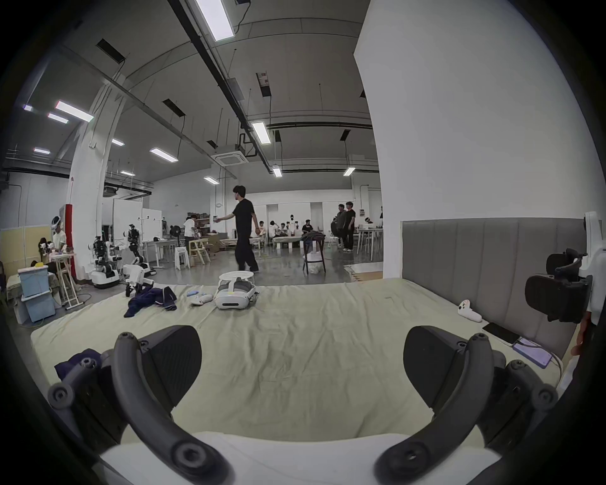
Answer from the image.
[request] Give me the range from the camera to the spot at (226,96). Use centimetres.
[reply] 265.6
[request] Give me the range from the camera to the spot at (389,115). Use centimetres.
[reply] 111.8
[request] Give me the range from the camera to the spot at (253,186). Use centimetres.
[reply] 801.3
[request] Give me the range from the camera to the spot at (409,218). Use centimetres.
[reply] 109.5
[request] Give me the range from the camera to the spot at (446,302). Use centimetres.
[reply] 62.7
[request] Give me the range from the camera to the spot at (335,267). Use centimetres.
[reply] 379.1
